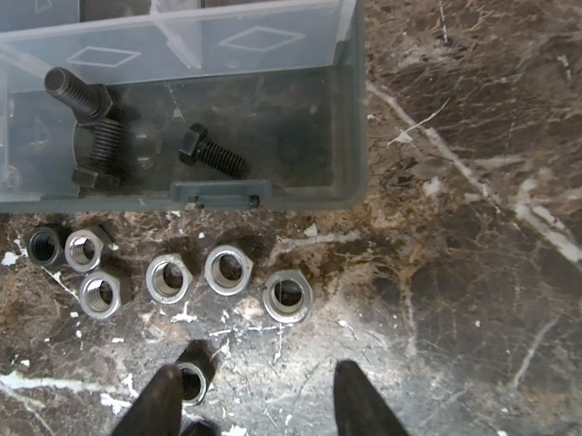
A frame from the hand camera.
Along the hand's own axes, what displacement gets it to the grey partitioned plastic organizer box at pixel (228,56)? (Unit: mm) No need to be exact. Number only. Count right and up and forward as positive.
(-12, 74, 99)
